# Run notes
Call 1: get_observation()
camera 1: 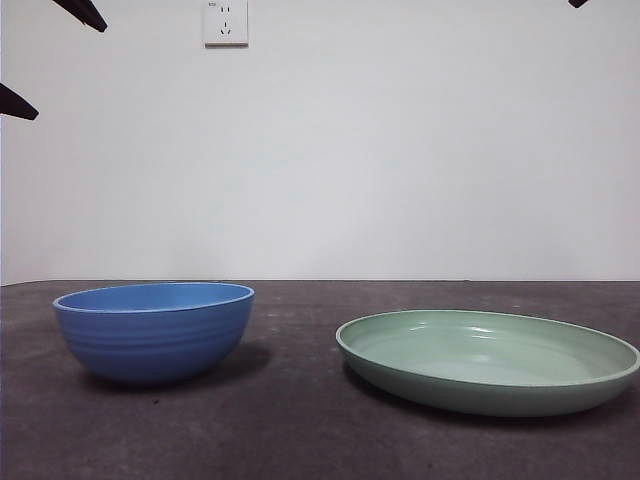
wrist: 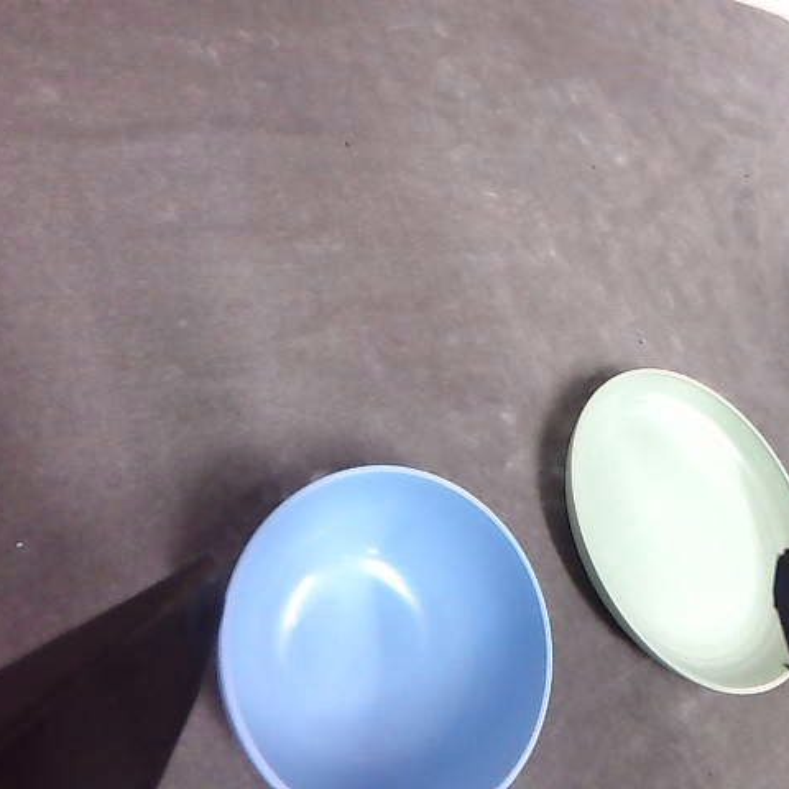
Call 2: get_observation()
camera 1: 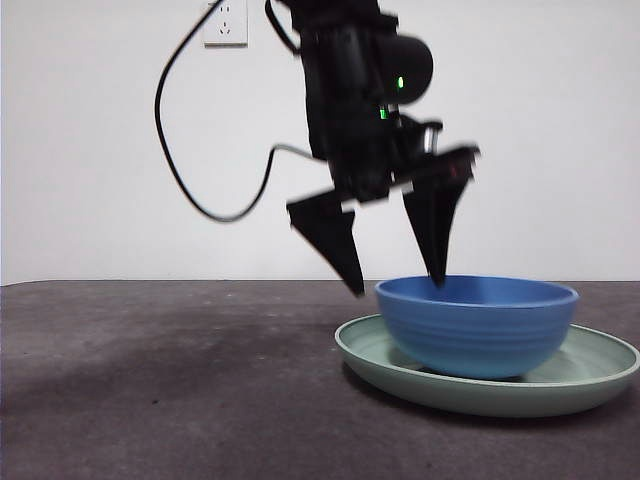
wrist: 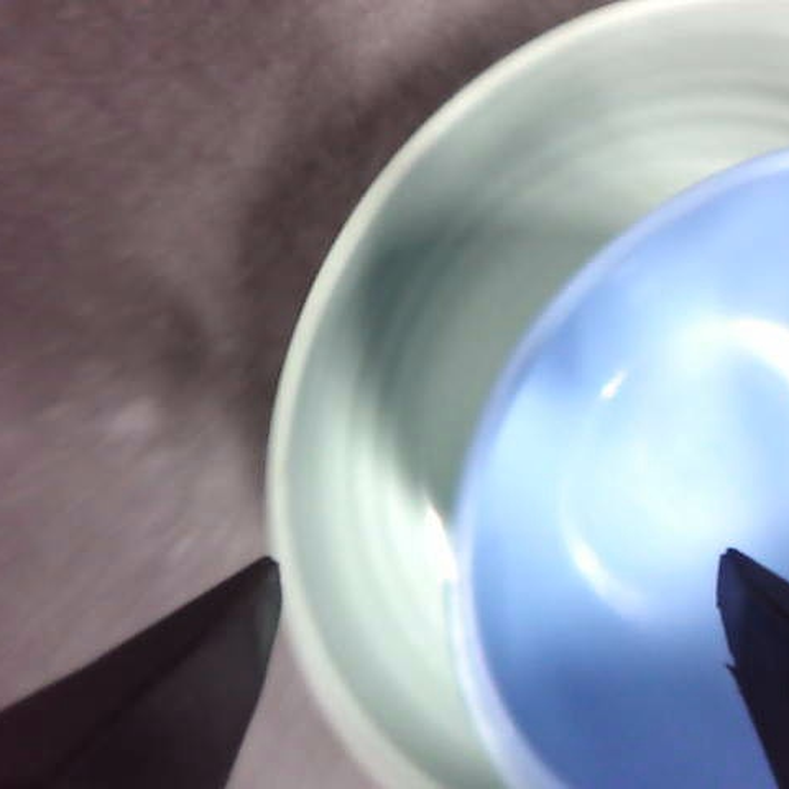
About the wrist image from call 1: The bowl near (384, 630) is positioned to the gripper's left.
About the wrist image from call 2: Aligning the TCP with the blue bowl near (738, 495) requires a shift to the right.
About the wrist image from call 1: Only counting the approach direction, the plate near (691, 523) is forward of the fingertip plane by 31 cm.
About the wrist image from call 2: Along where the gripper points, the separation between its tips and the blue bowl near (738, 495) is 6 cm.
